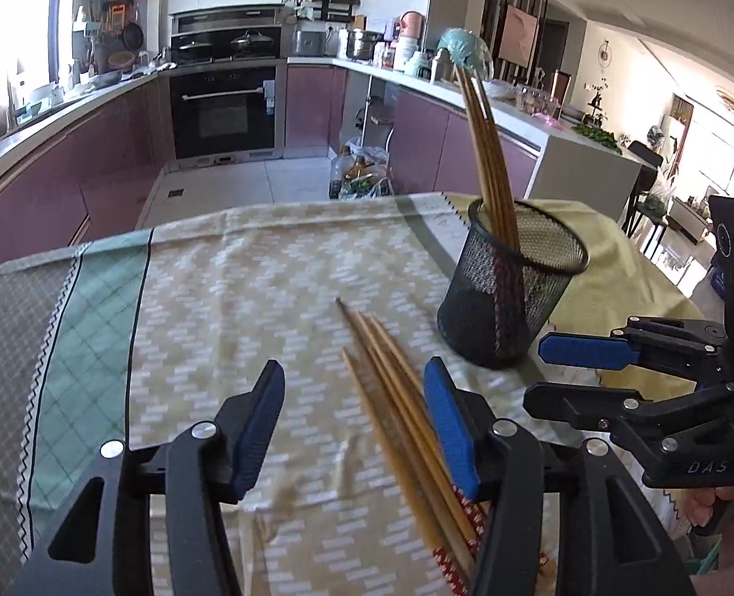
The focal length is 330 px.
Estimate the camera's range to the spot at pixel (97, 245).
Approx. 25.4 cm
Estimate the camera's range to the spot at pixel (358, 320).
Approx. 24.4 cm
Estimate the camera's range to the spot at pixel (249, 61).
Approx. 165.2 cm
